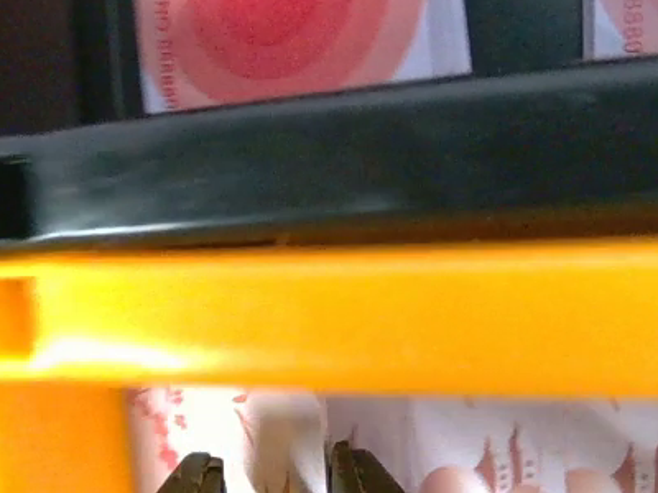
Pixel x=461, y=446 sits 12.2 centimetres from the camera.
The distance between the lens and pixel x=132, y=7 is 12.7 centimetres.
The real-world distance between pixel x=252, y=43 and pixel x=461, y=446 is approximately 8.8 centimetres.
